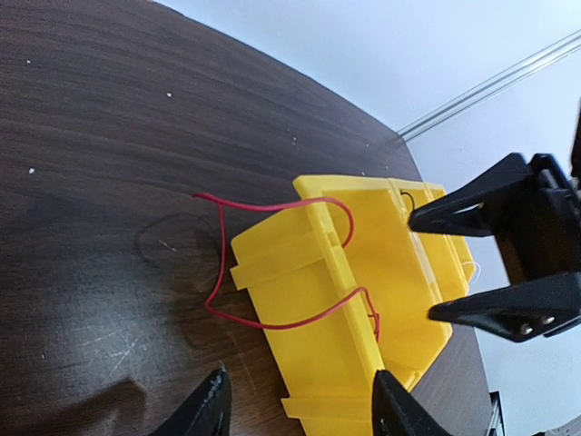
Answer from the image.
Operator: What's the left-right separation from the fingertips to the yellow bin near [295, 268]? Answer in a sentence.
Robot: The off-center distance of the yellow bin from the gripper centerline is 0.004 metres left.
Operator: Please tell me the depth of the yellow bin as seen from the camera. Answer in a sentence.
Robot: The z-distance from the camera to the yellow bin is 0.155 metres.
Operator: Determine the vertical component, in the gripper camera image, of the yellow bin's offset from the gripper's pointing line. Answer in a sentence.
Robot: The up/down move of the end effector in its own frame that lines it up with the yellow bin is 0.003 metres up.
